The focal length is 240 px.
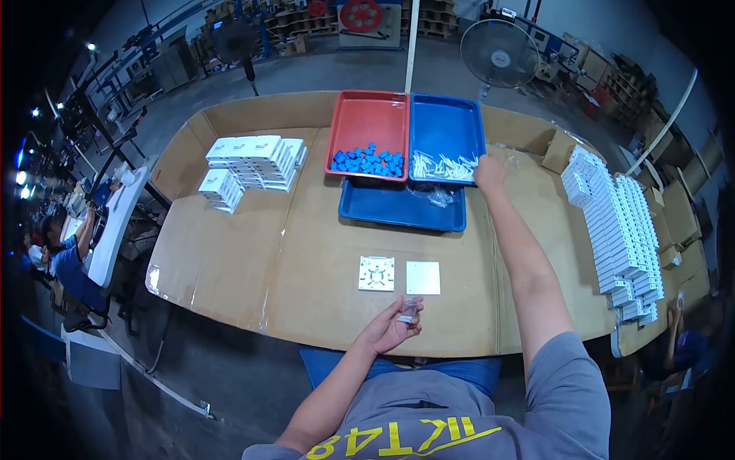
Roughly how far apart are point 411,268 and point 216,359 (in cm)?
134.5

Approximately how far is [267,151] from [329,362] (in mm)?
578

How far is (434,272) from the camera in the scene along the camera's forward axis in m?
0.59

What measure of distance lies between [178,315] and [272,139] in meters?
1.40

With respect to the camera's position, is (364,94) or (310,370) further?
(364,94)

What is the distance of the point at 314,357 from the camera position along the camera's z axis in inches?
21.20

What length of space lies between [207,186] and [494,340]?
36.05 inches

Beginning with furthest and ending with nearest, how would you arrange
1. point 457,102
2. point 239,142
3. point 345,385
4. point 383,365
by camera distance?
point 457,102
point 239,142
point 383,365
point 345,385

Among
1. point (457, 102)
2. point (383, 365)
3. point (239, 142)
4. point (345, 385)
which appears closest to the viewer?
point (345, 385)

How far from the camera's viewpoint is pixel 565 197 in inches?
27.52

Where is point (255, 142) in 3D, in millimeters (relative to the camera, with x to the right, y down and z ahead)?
(-345, -273, 584)

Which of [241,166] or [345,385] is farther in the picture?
[241,166]

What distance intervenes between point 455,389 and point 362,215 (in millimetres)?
490

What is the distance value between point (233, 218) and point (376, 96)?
61.5 cm

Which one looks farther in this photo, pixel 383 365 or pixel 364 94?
pixel 364 94

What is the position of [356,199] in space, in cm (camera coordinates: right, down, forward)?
(-5.2, -10.6, 68.1)

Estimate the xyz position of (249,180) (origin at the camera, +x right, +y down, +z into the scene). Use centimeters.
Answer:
(-40.4, -18.0, 67.3)

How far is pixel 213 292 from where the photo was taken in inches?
22.11

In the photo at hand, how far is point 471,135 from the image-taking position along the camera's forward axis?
2.208ft

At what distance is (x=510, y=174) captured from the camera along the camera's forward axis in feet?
2.41

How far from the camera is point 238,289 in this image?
0.57 meters

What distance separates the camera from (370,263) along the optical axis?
1.968 feet

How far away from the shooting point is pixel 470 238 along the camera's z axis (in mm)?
635
